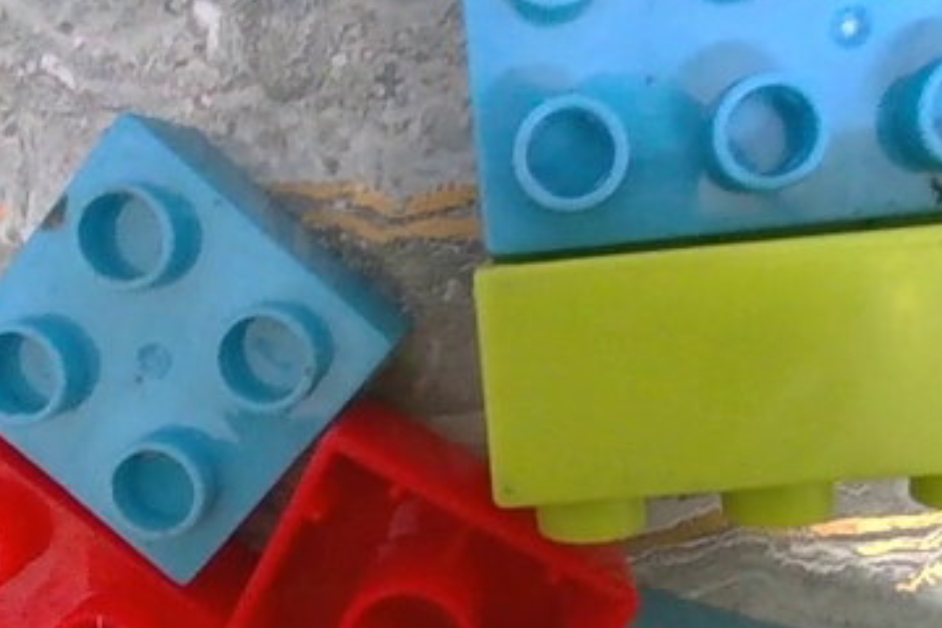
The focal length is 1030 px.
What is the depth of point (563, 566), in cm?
9.1
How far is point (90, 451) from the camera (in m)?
0.097
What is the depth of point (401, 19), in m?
0.104
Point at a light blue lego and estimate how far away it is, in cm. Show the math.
Pixel: (168, 344)
Endpoints: (36, 233), (300, 452)
Size in pixels = √((300 - 36)² + (452 - 233)²) = 343 px
Actual size ≈ 3.1 cm
Distance = focal length · actual size / size in pixels = 1030 · 3.1 / 343 = 9.3 cm
